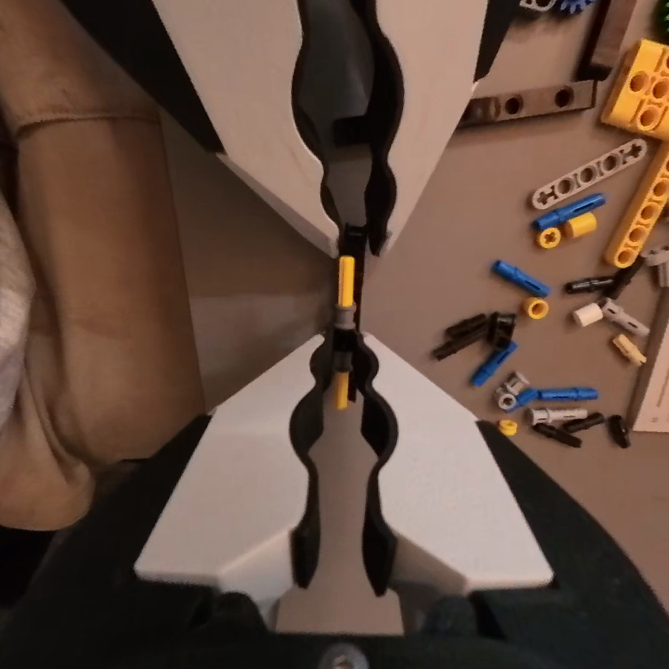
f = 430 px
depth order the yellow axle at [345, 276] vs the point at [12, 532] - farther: point at [12, 532]
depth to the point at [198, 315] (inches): 7.3
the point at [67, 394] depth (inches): 9.5
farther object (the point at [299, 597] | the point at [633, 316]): point at [299, 597]
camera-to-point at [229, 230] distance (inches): 6.8
